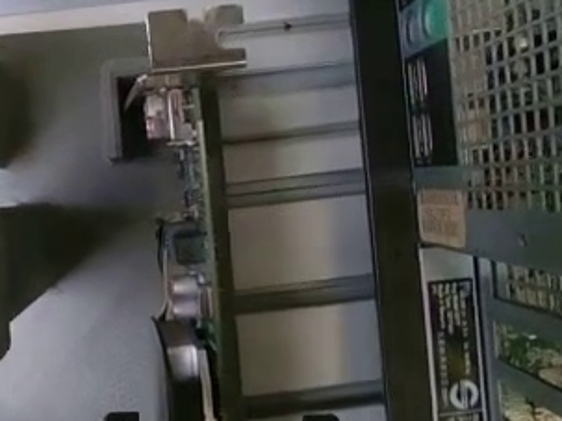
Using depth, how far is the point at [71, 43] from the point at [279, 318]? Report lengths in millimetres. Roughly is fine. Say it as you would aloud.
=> one hundred twenty-six millimetres
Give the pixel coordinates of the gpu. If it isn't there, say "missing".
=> [201, 316]
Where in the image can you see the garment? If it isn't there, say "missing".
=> missing
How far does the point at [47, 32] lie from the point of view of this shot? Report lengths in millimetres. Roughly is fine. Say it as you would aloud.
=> two hundred fifty-six millimetres
